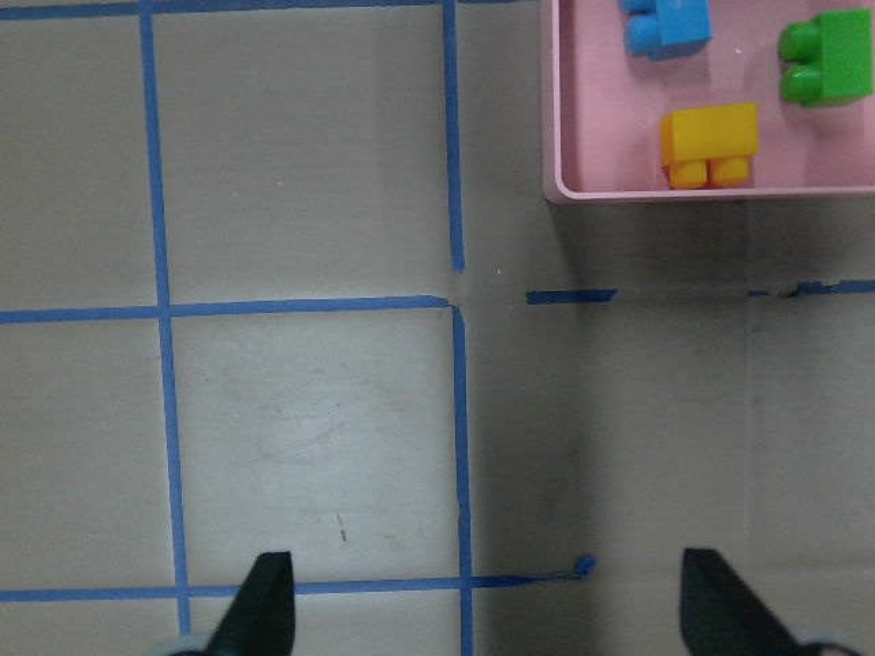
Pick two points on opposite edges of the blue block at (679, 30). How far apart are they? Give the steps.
True size ~ 6.1 cm
Edges: (626, 30), (711, 30)
Size in pixels = 711 - 626 = 85 px
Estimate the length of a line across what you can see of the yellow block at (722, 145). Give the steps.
True size ~ 6.8 cm
Edges: (662, 149), (758, 143)
Size in pixels = sqrt((758 - 662)**2 + (149 - 143)**2) = 96 px
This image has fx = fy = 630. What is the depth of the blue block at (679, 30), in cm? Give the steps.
Distance from the camera = focal length * true size / size in pixels = 630 * 6.1 / 85 = 45.2 cm
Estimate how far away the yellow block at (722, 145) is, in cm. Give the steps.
Distance from the camera = focal length * true size / size in pixels = 630 * 6.8 / 96 = 44.6 cm
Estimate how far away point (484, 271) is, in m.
0.514
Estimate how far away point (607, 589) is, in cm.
53.5
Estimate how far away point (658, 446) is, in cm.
52.6
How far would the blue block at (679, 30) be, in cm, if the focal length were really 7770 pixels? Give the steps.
Distance from the camera = focal length * true size / size in pixels = 7770 * 6.1 / 85 = 557.6 cm
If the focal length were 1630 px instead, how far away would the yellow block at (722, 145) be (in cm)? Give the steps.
Distance from the camera = focal length * true size / size in pixels = 1630 * 6.8 / 96 = 115.5 cm
